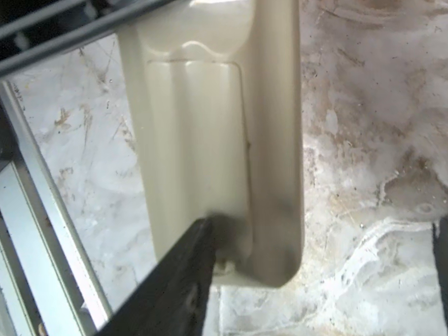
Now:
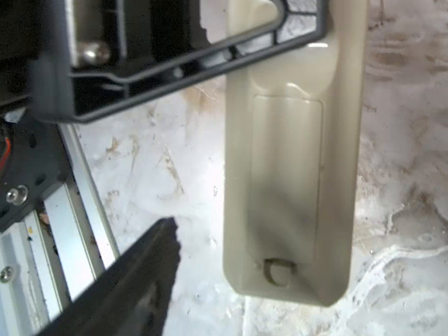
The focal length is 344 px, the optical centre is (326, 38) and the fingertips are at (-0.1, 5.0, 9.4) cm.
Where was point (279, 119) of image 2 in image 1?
[185, 89]
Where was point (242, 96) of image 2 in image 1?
[138, 63]
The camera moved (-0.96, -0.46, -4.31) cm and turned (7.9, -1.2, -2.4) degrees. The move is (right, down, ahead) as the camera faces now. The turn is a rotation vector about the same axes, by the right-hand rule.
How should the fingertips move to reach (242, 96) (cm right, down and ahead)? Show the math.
In image 1: (138, 63)
Lens distortion: small
With the camera's turn undone = (138, 63) rotated by (-7.9, 1.2, 2.4) degrees = (142, 103)
Disparity in x = 142 - 242 = -100 px
Pixels from centre = 142 - 326 = -184 px
Depth = (focal length · move right - pixels from centre · move ahead) / disparity = (344 · (-0.96) - (-184) · (-4.31)) / (-100) = (-330.24 - 793.04) / (-100) = -1123.28 / (-100) = 11.2 cm
Right of the camera = (x - centre x) · depth / focal length = (242 - 326) · 11.2 / 344 = -2.7 cm
Down from the camera = (y - centre y) · depth / focal length = (96 - 38) · 11.2 / 344 = 1.9 cm
Offset = (right, down, depth) - fingertips = (-2.7, 1.9, 11.2) - (-0.1, 5.0, 9.4) = (-2.6, -3.1, 1.8) cm
Between the fingers? no
